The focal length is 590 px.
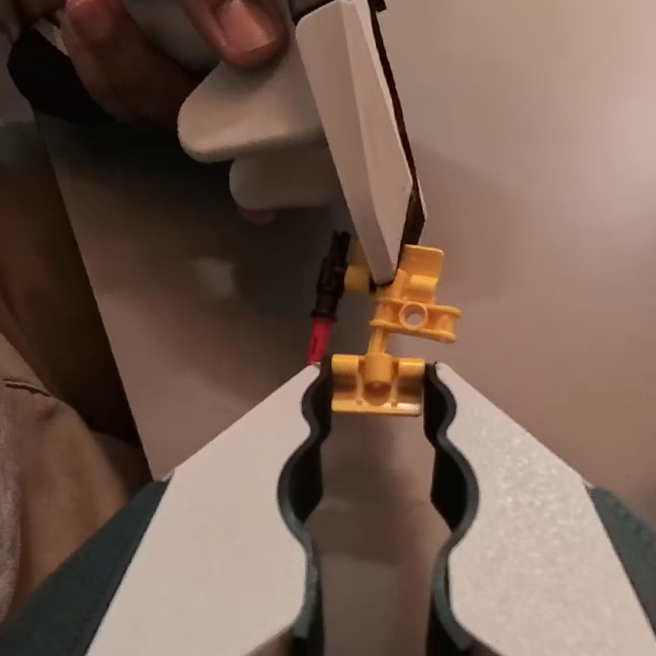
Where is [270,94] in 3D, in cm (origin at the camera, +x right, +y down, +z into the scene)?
(-1.4, -6.0, 17.1)

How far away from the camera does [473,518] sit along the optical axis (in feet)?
0.27

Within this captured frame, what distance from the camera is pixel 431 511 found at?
16.9 centimetres

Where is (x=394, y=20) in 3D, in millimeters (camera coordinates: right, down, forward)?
(34, -141, 303)

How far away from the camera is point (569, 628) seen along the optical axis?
0.06 m

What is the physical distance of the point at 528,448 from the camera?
0.10 meters

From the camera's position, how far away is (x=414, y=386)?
0.494 ft

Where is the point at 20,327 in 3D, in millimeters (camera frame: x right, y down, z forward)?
(-119, 3, 245)

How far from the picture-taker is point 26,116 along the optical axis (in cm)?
28.3

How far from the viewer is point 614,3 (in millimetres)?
325

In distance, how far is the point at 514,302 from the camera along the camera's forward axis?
0.21 metres

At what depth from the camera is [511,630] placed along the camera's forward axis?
6.4cm
